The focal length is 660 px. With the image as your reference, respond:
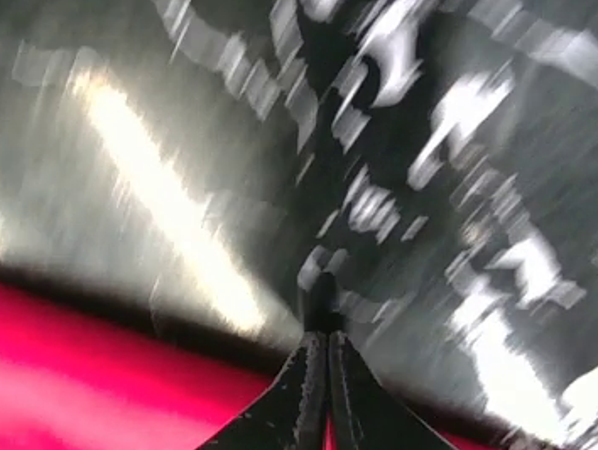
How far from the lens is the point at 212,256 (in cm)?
13.9

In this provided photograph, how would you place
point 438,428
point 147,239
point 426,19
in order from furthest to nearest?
point 438,428 → point 147,239 → point 426,19

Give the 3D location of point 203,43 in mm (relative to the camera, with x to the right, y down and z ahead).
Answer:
(-17, -32, 119)

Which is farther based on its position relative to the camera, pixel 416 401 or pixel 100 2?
pixel 416 401

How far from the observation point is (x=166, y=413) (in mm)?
145

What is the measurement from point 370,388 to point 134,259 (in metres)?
0.060

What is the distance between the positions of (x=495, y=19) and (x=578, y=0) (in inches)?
0.56

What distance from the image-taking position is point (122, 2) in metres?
0.116

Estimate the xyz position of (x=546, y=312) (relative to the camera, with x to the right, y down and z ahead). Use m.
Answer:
(0.055, 0.019, 0.143)

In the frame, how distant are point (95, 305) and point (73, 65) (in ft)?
0.172

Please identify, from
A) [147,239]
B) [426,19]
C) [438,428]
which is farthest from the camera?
[438,428]

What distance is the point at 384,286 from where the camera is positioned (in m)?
0.142

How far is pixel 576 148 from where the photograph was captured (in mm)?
125

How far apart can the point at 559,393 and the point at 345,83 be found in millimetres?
92

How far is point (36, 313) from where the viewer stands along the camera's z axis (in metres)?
0.146

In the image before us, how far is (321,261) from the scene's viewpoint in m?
0.139

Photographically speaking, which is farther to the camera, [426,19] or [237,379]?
[237,379]

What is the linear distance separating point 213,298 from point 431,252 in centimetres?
4.8

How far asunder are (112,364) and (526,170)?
0.096 meters

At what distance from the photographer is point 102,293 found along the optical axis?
145 millimetres

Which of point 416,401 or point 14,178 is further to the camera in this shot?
point 416,401

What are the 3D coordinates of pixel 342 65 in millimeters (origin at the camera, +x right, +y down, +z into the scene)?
(8, -28, 120)

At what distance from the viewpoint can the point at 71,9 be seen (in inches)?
4.62
